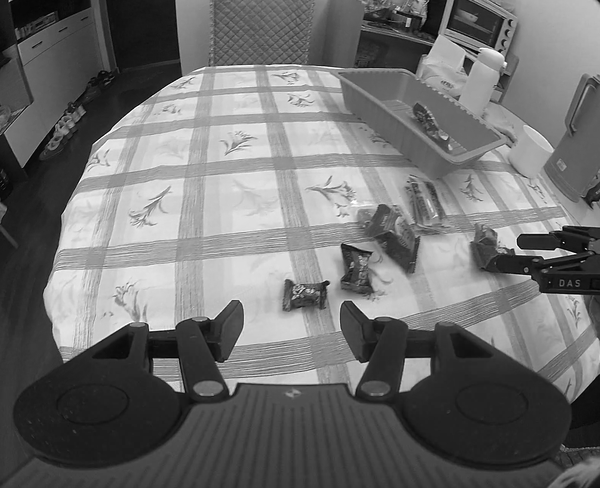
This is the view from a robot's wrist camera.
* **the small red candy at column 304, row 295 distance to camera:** 25 centimetres
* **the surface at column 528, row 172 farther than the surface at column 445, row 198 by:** 6 centimetres
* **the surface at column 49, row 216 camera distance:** 115 centimetres
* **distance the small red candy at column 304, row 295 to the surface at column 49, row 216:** 170 centimetres
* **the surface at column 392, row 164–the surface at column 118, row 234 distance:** 38 centimetres
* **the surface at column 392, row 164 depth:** 39 centimetres
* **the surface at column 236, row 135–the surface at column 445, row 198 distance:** 32 centimetres
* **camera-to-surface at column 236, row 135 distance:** 40 centimetres
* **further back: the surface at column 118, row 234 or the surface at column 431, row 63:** the surface at column 431, row 63
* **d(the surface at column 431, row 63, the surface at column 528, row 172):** 36 centimetres
